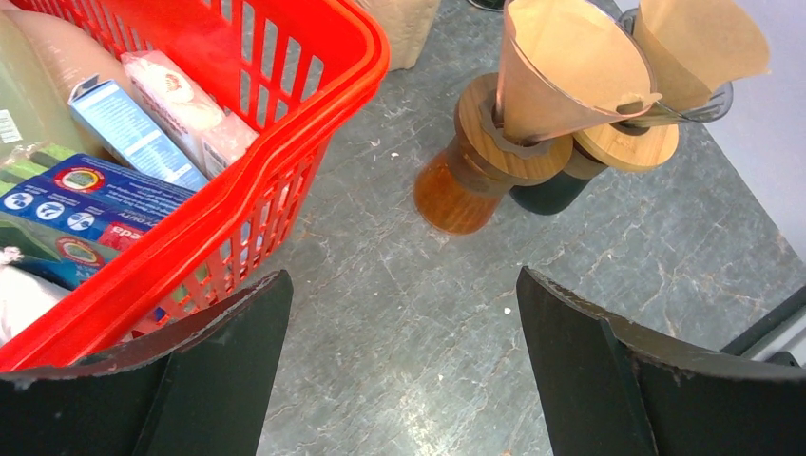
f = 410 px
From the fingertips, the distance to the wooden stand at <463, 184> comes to 22.2 cm.
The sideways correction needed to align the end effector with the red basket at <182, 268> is 7.4 cm left.
